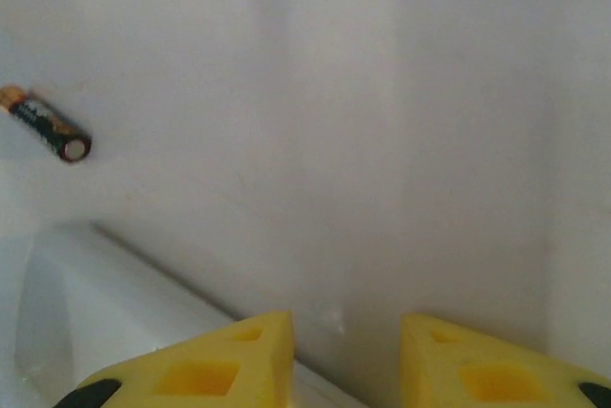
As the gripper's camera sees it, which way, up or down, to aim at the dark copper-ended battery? Up.
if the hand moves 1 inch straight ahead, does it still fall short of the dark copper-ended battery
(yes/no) Yes.
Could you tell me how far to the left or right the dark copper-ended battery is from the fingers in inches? 3.5 inches left.
